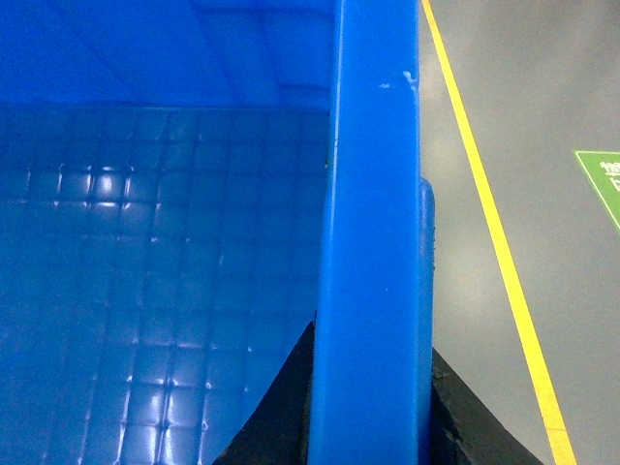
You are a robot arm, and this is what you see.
Between the surface at <181, 171> and the surface at <69, 269>, the distance is 3.6 inches.
Seen from the camera, the surface at <356, 156> lies at a depth of 2.9 inches.
Measured from the camera, the surface at <63, 335> is 8.8 inches away.
